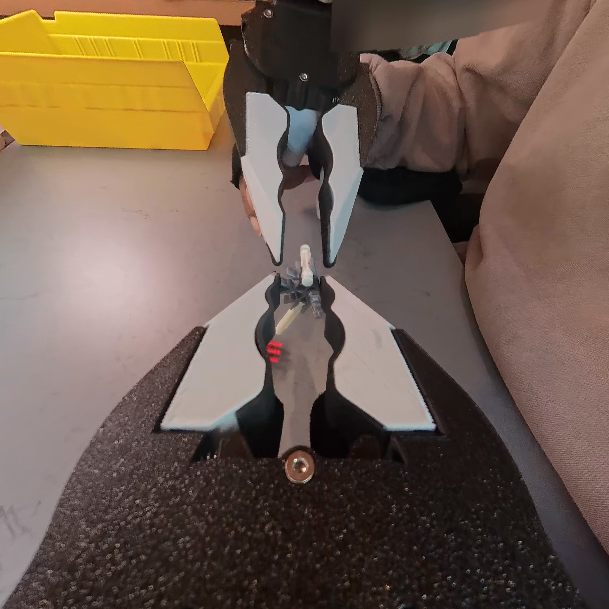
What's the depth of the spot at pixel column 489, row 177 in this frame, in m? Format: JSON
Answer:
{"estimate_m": 0.323}
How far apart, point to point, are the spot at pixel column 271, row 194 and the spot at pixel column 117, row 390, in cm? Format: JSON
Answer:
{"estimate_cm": 17.6}
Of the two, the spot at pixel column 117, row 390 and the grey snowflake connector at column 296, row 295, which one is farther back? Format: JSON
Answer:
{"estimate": "spot at pixel column 117, row 390"}
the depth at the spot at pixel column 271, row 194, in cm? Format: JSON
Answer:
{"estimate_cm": 15.0}
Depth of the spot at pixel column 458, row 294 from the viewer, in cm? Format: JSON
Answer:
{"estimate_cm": 24.3}
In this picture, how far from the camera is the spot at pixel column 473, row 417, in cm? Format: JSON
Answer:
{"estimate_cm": 6.6}
